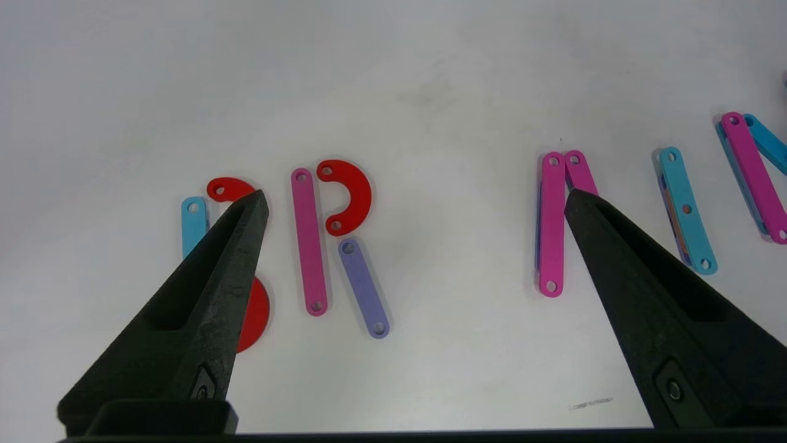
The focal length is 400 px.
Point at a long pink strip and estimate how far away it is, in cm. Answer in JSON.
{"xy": [553, 163], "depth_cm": 36.2}
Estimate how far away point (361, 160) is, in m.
0.365
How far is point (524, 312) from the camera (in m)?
0.338
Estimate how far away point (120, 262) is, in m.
0.336
